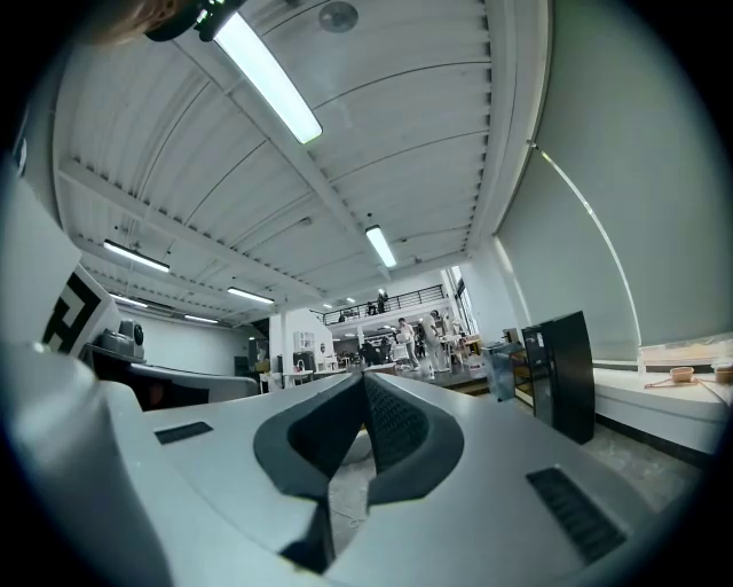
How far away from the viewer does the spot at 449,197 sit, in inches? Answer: 82.3
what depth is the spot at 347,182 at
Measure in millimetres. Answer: 1718
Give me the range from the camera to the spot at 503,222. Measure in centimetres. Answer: 212.7
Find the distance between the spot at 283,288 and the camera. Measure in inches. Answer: 152.0
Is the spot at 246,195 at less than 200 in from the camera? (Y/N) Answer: Y
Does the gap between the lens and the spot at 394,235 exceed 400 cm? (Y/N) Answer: N
